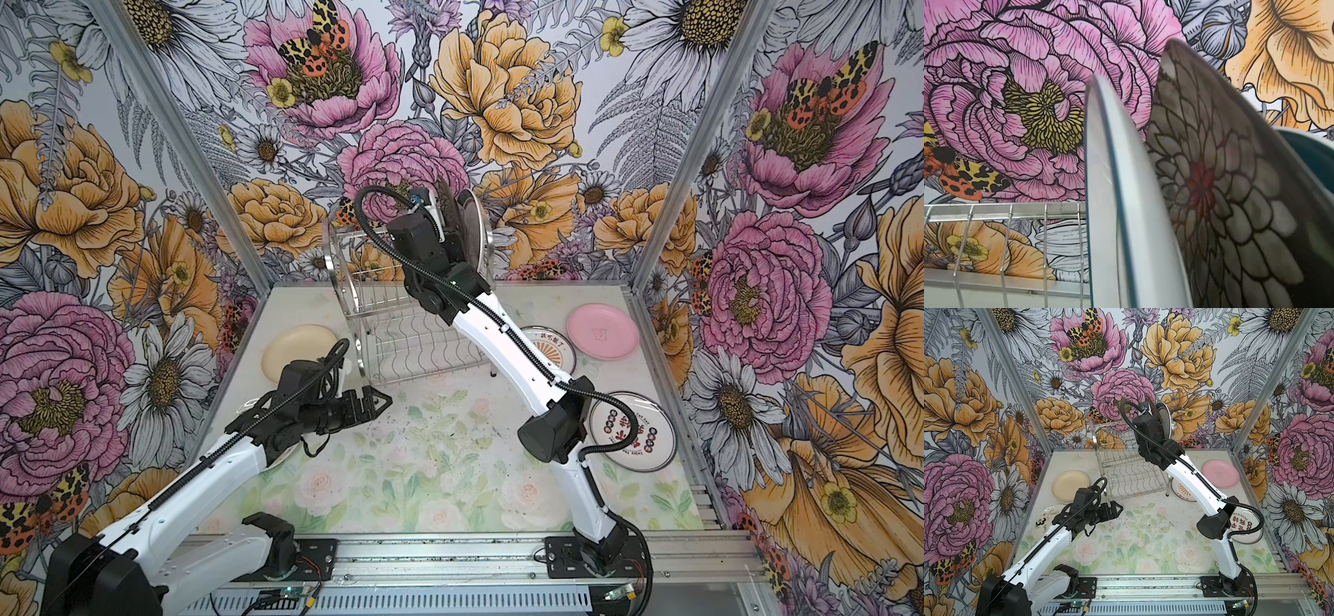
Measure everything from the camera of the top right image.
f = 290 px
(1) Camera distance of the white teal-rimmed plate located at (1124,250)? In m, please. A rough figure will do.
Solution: Roughly 0.07 m.
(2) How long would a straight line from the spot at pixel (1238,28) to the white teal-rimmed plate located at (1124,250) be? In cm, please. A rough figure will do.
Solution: Approximately 32 cm.
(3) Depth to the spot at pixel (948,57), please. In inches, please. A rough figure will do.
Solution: I'd say 15 in.
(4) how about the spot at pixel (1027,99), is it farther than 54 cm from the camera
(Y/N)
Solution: N
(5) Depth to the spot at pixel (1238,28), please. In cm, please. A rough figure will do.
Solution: Depth: 32 cm.
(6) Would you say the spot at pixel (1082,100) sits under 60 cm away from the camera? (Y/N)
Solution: Y
